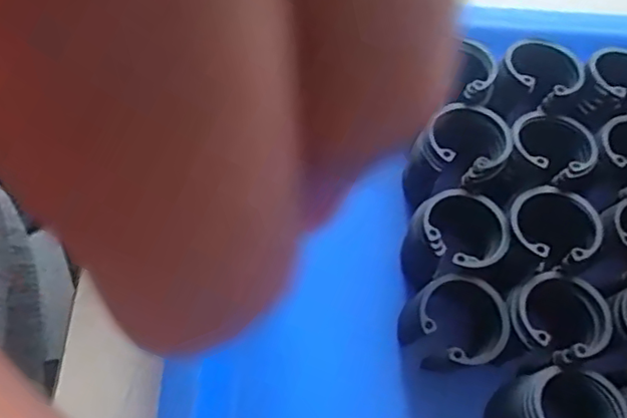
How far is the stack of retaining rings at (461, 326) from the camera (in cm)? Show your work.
Opposite edges: (397, 324), (510, 324)
True size ≈ 4.8 cm
Size in the image = 510 − 397 = 113 px
Focal length ≈ 600 px
Distance = focal length × true size ÷ size in the image = 600 × 4.8 ÷ 113 = 25.5 cm
